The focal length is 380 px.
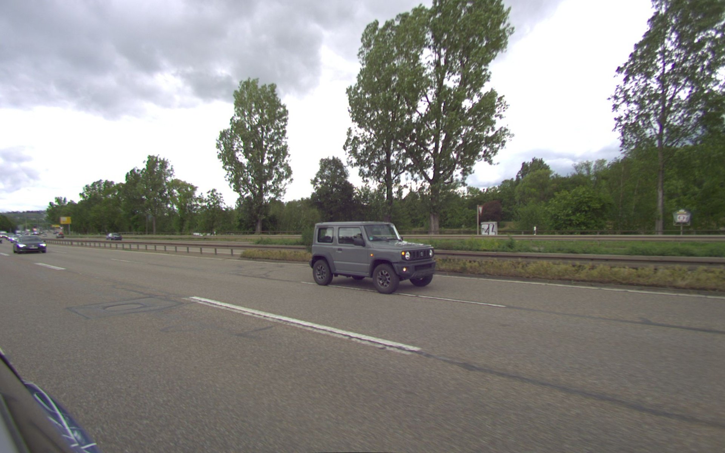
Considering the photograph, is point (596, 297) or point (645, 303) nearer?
point (645, 303)

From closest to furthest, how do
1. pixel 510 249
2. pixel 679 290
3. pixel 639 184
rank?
1. pixel 679 290
2. pixel 510 249
3. pixel 639 184

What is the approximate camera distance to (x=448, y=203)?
37.6 meters

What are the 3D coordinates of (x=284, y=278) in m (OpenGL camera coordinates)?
(-2.15, -1.53, -11.13)

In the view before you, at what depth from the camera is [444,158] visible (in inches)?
1387

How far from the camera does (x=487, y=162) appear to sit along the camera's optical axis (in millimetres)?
34906

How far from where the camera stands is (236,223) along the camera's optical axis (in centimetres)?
6349

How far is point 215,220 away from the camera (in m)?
74.0

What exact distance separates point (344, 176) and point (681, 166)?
33857 mm

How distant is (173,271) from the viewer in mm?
13467

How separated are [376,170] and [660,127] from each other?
25202 mm

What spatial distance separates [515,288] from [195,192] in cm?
8004

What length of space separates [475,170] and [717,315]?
3586 cm

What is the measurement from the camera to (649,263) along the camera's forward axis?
9099 millimetres

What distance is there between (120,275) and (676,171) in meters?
33.3

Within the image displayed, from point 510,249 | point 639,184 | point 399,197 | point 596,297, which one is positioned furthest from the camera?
point 399,197

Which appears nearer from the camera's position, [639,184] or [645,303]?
[645,303]

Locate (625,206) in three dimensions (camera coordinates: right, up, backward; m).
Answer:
(23.05, 1.57, -32.28)

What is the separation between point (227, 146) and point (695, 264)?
54.8 m

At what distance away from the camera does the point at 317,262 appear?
10.4 m

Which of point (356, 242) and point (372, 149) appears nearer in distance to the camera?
point (356, 242)

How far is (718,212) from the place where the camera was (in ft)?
96.8

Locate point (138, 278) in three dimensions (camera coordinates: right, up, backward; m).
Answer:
(-6.48, -1.54, -11.20)
